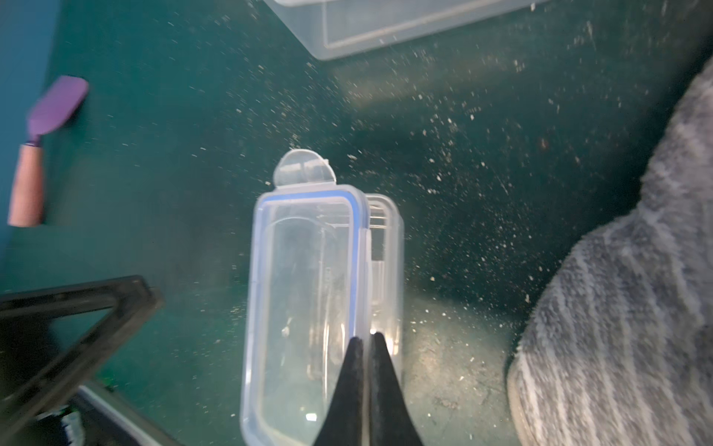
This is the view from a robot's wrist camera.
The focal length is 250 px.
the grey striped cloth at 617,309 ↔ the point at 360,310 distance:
127 millimetres
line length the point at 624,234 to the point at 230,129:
298 millimetres
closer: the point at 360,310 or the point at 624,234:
The point at 360,310
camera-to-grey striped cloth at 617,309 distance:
120 millimetres
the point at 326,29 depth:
217 millimetres
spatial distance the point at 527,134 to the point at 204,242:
279 millimetres
